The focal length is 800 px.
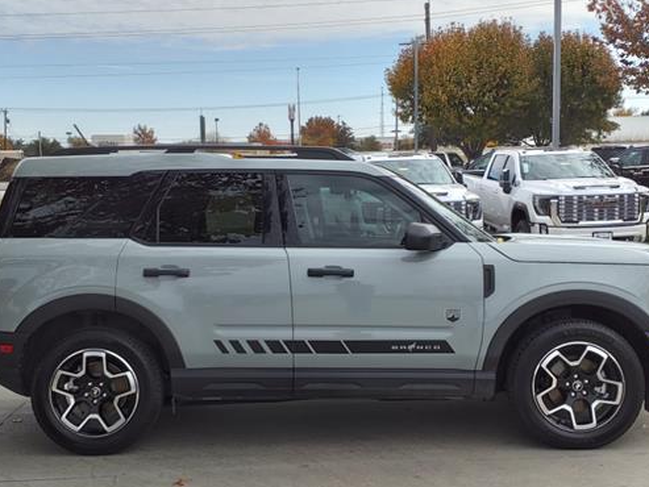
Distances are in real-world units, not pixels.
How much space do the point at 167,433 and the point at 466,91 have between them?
3457 cm

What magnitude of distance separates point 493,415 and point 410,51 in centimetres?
4244

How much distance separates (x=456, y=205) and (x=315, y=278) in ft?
27.9

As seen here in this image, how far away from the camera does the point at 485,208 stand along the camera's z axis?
16053 mm

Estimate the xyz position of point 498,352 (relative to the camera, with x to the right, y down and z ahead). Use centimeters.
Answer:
(104, 65, 476)

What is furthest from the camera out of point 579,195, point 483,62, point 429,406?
point 483,62

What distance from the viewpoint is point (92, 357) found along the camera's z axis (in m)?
4.83

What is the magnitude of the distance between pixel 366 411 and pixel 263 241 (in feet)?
5.52

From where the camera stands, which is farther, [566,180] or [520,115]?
[520,115]

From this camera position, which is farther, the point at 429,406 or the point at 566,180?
the point at 566,180

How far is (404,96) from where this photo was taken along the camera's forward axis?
150 ft

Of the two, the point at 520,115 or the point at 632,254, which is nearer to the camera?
the point at 632,254

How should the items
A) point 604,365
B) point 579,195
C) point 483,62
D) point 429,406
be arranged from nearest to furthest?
1. point 604,365
2. point 429,406
3. point 579,195
4. point 483,62

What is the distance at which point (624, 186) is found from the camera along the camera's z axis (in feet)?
41.5

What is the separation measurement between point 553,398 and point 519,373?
0.28 meters

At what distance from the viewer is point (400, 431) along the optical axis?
531cm

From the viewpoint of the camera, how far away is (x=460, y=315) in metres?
4.73

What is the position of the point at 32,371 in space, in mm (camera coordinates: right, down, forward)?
(-1820, 800, 4968)

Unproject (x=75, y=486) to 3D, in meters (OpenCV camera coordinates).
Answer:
(-1.40, 1.36, 4.46)

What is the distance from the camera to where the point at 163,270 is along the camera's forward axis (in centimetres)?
477

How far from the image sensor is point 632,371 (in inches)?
186

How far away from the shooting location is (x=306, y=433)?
5317 mm

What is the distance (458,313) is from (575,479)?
113 centimetres
